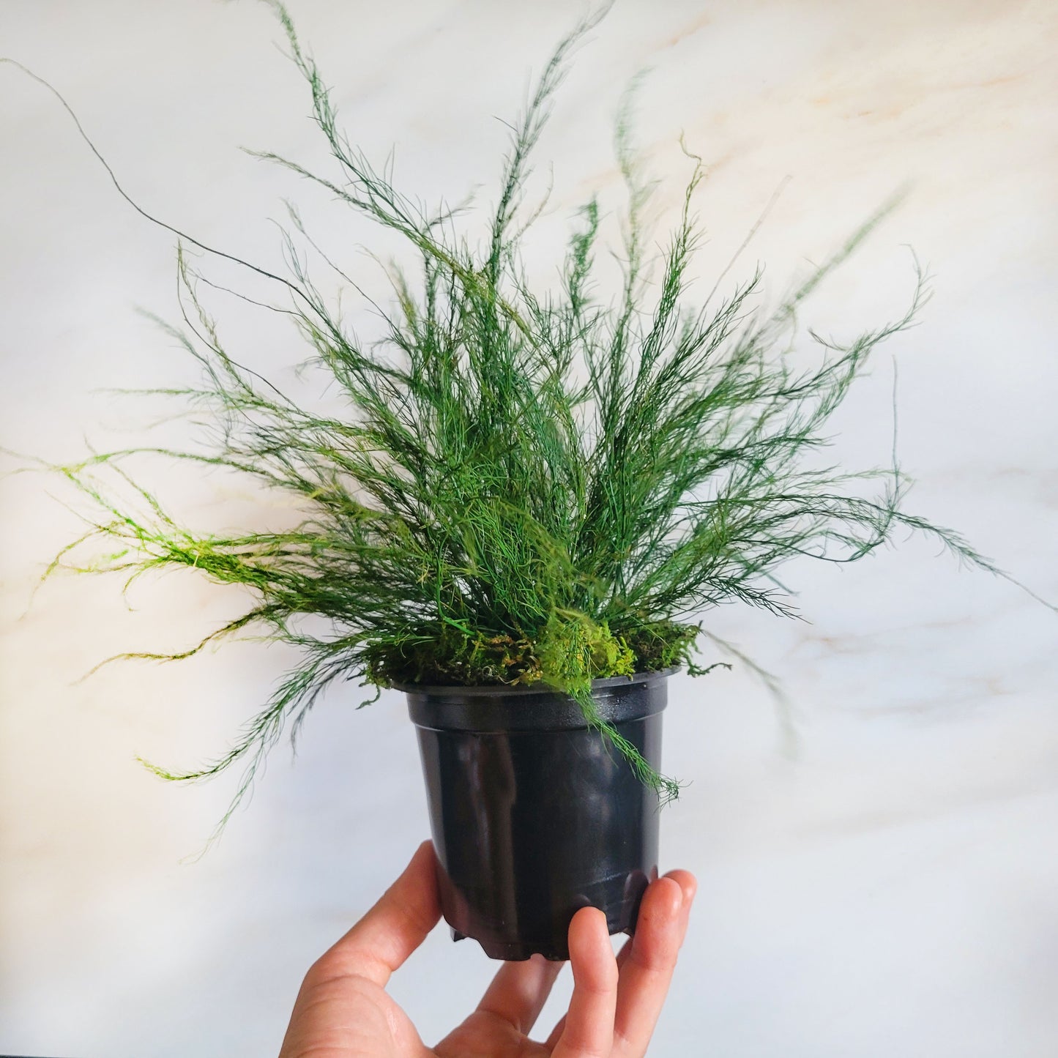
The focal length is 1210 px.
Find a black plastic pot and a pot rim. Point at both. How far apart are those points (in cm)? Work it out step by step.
Black plastic pot: pixel (537, 807), depth ≈ 44.2 cm
Pot rim: pixel (530, 687), depth ≈ 43.2 cm
Gap across the image ≈ 4.6 cm
Depth gap = 44.2 - 43.2 = 1.0 cm
Straight-line distance = sqrt(gap across the image^2 + depth gap^2) = sqrt(4.6^2 + 1.0^2) = 4.7 cm
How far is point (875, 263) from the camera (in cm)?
57.3
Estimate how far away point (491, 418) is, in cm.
45.2
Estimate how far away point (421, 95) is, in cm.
59.0
